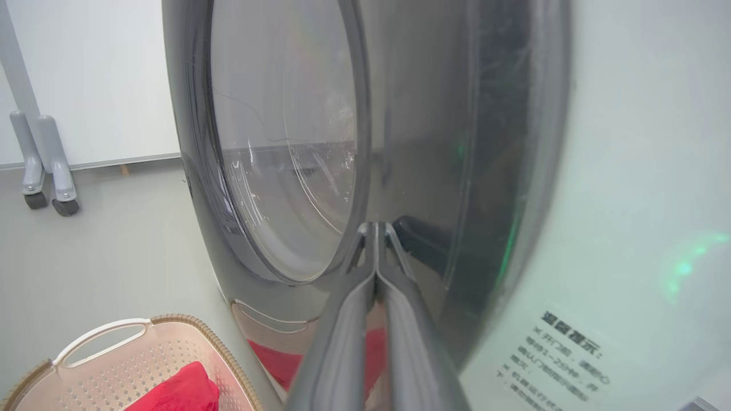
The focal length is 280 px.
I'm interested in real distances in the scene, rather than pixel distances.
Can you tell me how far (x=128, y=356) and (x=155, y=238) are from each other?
0.514 m

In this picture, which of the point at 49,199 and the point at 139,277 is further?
the point at 49,199

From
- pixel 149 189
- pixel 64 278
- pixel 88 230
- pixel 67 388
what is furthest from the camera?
pixel 149 189

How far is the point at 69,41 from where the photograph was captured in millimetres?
707

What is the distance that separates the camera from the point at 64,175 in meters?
0.804

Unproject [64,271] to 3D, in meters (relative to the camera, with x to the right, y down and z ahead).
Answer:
(-0.696, 0.099, 0.625)

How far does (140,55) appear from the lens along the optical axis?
0.813m

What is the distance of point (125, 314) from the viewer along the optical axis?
1.831 feet

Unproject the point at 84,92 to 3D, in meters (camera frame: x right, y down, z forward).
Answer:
(-0.806, -0.396, 0.771)

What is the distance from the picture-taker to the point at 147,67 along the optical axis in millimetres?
837

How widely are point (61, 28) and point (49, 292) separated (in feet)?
2.276

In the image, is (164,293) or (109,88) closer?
(164,293)

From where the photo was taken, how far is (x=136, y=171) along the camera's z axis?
102.8 centimetres

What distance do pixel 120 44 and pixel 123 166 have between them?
442mm

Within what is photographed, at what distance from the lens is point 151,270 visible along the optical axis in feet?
2.210

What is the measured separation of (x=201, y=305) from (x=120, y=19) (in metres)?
0.841

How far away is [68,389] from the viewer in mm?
320
